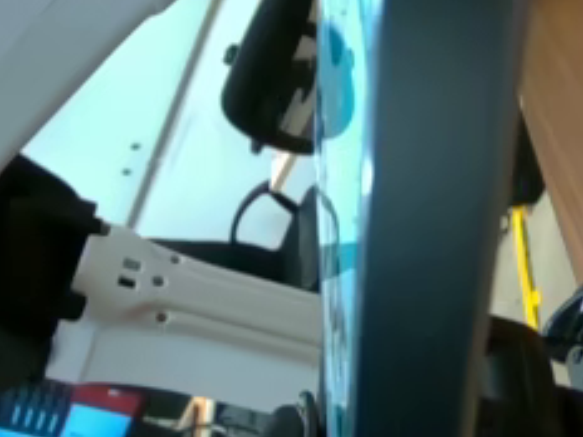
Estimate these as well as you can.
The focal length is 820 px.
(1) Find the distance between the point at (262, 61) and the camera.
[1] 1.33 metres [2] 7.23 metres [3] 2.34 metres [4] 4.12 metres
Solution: [1]
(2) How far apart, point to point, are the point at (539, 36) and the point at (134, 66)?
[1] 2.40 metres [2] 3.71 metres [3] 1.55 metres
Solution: [1]
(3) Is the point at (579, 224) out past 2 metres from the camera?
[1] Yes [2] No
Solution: [2]
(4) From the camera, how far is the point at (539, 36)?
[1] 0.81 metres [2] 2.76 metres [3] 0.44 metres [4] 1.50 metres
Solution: [1]
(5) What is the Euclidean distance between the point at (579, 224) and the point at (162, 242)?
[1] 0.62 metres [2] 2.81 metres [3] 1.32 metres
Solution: [2]
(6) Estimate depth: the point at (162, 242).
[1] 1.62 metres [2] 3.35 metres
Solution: [2]
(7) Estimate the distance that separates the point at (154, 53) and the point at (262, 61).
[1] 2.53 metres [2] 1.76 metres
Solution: [2]
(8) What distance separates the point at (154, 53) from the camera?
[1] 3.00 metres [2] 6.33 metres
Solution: [1]
